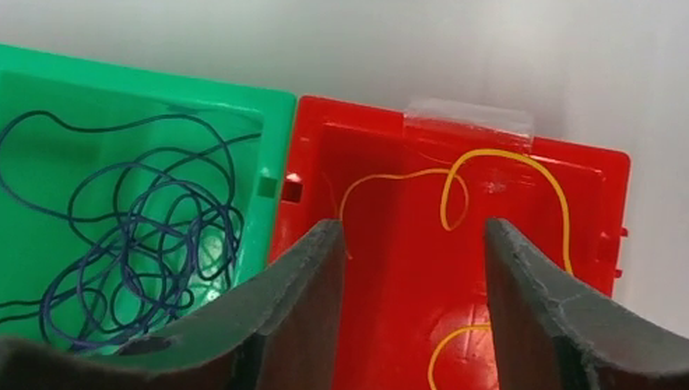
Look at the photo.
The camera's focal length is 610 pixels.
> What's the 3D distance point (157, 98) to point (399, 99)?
Roughly 11.4 centimetres.
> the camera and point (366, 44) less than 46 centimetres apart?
Yes
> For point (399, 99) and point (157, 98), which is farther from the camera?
Point (399, 99) is further.
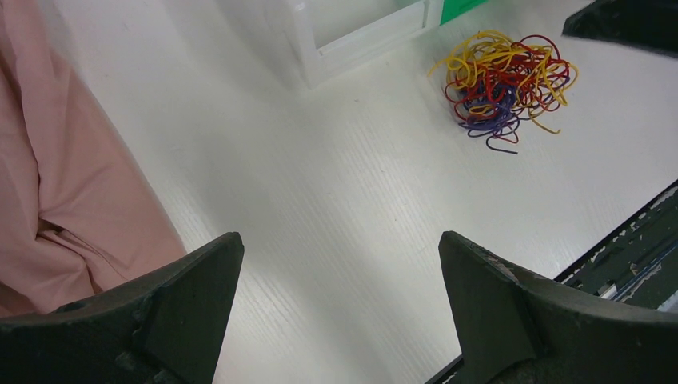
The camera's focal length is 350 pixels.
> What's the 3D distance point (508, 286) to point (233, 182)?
Roughly 23.0 centimetres.
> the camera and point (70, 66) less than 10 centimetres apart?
No
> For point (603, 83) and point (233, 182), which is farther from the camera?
Point (603, 83) is further.
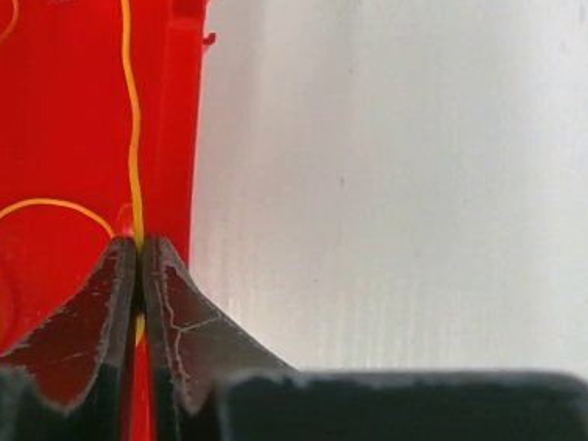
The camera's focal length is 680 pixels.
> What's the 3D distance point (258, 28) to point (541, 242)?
Roughly 12.8 centimetres.
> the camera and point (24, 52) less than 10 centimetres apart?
No
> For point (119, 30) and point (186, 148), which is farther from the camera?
Point (119, 30) is further.
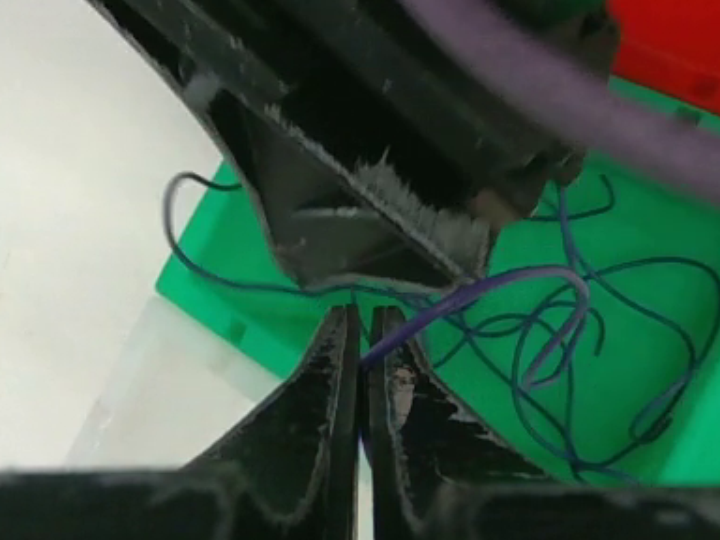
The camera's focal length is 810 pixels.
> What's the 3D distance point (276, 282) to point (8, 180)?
Roughly 20.3 centimetres.
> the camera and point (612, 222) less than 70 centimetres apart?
Yes
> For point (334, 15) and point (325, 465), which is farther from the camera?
Point (334, 15) is further.
